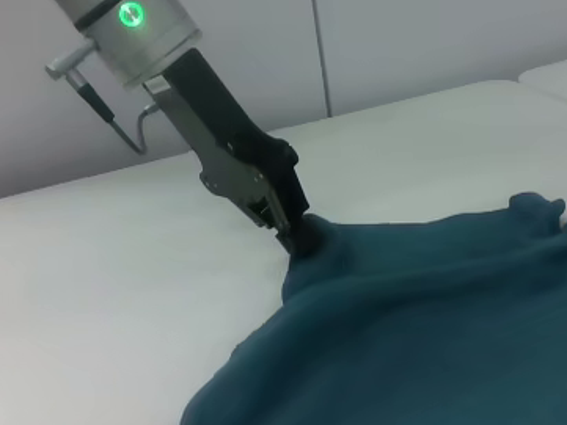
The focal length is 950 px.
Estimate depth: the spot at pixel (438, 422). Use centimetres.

44.0 cm

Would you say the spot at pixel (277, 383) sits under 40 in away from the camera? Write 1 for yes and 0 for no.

1

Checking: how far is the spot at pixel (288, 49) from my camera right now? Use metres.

0.875 m

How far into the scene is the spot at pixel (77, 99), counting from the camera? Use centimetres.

83.6 cm

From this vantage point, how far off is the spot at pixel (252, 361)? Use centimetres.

48.4 cm

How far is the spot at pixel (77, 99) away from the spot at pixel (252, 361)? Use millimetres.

426 mm

